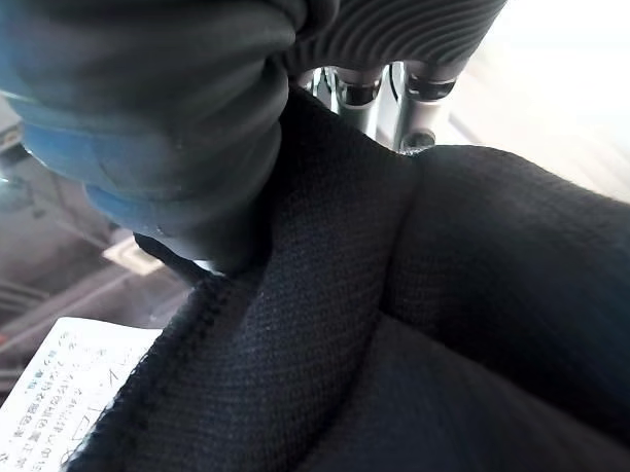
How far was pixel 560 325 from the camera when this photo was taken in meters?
0.055

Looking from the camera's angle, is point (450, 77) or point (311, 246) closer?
point (311, 246)

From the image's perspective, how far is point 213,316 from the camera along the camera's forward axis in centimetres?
6.2

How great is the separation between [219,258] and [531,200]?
6.1cm

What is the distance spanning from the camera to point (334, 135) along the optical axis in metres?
0.069

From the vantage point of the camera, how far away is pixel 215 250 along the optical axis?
64 millimetres

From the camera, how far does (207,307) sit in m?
0.063

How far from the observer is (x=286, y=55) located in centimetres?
8.1

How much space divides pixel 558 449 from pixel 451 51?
9.1cm

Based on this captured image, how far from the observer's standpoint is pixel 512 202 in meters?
0.064

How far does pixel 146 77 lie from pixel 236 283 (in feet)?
0.127

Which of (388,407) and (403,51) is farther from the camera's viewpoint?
(403,51)

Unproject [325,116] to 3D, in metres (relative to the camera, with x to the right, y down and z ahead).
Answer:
(0.002, -0.026, 0.072)

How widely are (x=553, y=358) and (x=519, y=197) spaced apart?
0.095ft

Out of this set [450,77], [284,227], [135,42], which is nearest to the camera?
[135,42]

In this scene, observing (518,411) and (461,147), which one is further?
(461,147)

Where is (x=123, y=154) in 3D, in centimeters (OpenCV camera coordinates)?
(-3.0, -1.3, 5.0)

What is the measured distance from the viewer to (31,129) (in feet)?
0.163

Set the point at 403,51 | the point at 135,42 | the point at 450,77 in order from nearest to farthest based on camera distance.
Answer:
1. the point at 135,42
2. the point at 403,51
3. the point at 450,77

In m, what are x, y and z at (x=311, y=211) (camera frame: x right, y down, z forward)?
(-0.001, -0.005, 0.061)

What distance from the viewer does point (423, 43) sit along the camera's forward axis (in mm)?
85

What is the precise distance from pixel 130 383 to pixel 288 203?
44 millimetres

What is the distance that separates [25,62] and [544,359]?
0.087m
